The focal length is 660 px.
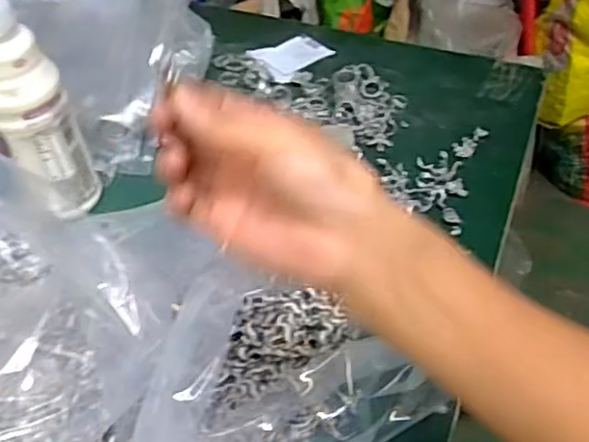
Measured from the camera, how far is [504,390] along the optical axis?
0.971ft

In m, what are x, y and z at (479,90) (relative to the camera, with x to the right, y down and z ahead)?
(0.211, -0.148, 0.749)

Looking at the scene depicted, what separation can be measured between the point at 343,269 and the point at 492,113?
489 millimetres

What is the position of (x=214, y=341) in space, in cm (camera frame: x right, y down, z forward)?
(-5.8, 8.9, 48.7)

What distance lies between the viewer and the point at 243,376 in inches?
18.81

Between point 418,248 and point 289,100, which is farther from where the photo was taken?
point 289,100

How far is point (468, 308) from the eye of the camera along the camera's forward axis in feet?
0.954

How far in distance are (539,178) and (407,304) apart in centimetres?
156.3

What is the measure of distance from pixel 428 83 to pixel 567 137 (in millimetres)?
1015

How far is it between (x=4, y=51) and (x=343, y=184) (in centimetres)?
35.3

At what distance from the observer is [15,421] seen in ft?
1.456

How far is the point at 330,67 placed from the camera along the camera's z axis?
0.791 meters

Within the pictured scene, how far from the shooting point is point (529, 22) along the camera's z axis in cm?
156.5

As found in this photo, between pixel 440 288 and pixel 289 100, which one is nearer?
pixel 440 288

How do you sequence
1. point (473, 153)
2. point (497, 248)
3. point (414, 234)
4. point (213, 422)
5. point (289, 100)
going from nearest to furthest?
point (414, 234), point (213, 422), point (497, 248), point (473, 153), point (289, 100)

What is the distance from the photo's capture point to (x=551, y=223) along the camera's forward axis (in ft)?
5.540

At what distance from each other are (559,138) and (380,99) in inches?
42.30

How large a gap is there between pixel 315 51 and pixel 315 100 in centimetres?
11.1

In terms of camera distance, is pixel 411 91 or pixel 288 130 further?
pixel 411 91

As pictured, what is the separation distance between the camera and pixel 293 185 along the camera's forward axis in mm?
285

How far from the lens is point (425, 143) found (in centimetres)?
68.4

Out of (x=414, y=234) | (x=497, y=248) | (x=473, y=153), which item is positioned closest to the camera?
(x=414, y=234)

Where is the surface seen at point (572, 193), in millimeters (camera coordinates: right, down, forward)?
(727, -74, 1679)
